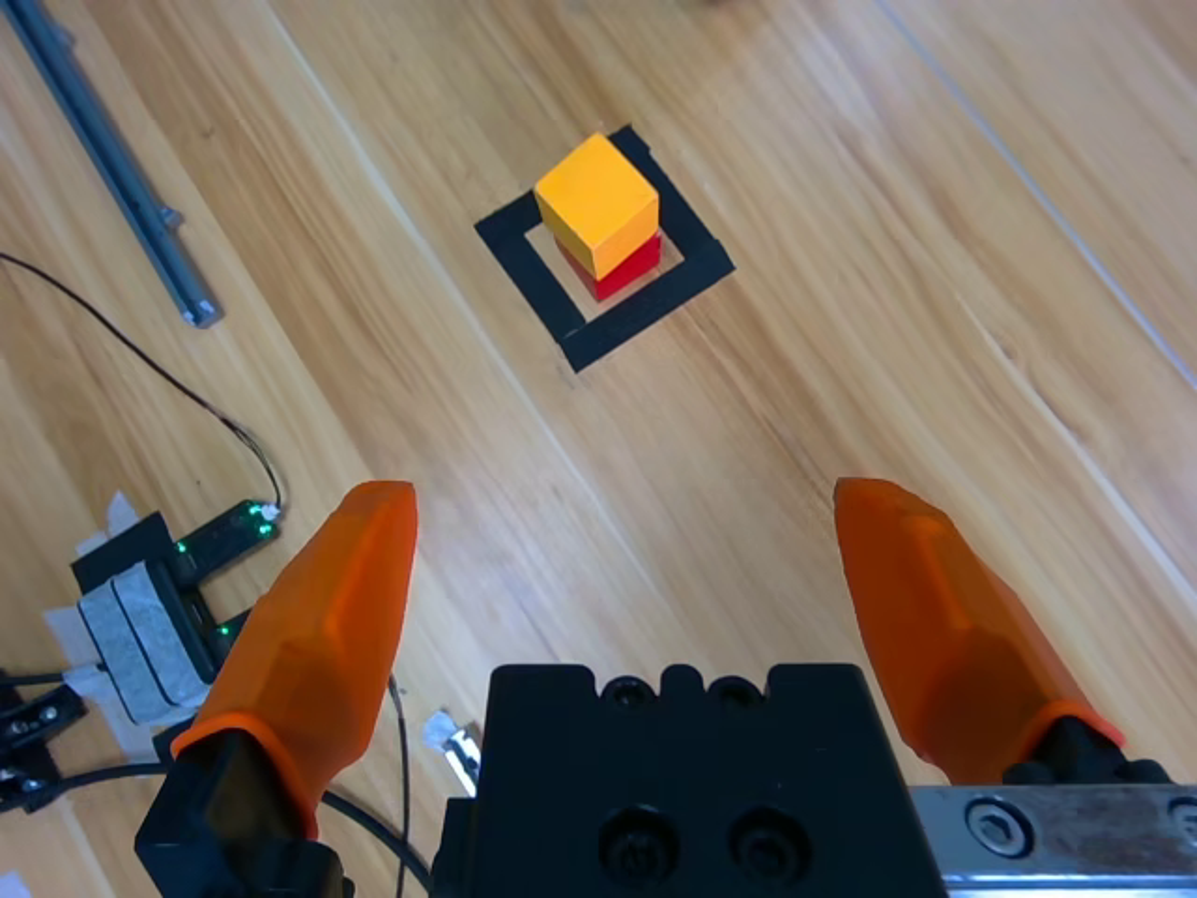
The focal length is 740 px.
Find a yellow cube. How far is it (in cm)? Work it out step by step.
Pixel: (599, 199)
Endpoints: (560, 161), (634, 247)
Apparent size = √((634 − 560)² + (247 − 161)²) = 113 px
True size ≈ 5.0 cm
Distance = focal length × true size ÷ apparent size = 740 × 5.0 ÷ 113 = 32.7 cm
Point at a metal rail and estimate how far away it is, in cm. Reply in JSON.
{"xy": [115, 171], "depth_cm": 40.2}
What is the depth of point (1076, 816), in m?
0.074
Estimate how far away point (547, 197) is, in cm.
31.8
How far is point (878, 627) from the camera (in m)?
0.126
